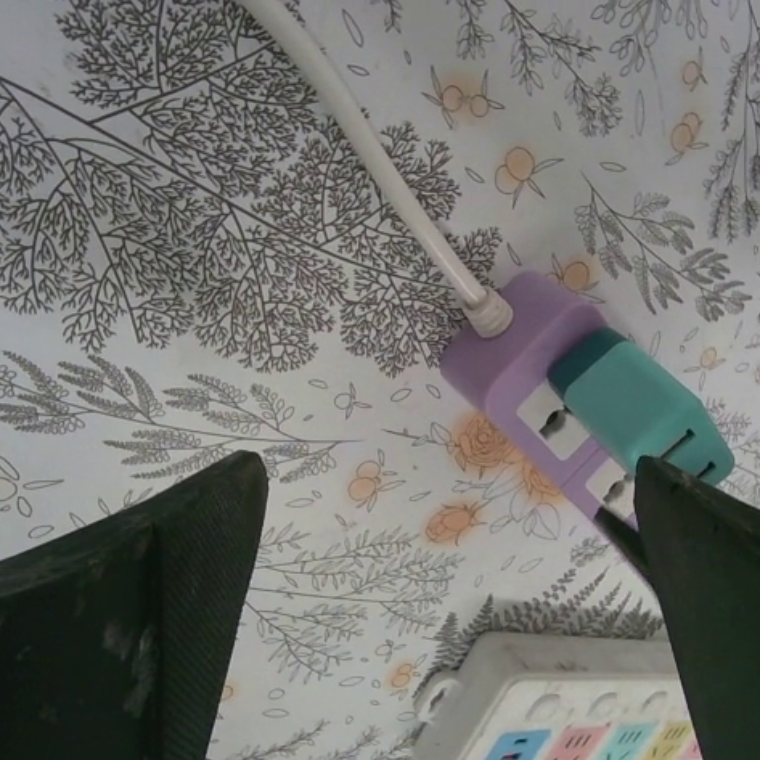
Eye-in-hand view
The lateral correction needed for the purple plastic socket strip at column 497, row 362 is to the right.
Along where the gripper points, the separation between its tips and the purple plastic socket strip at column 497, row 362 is 4.9 centimeters.
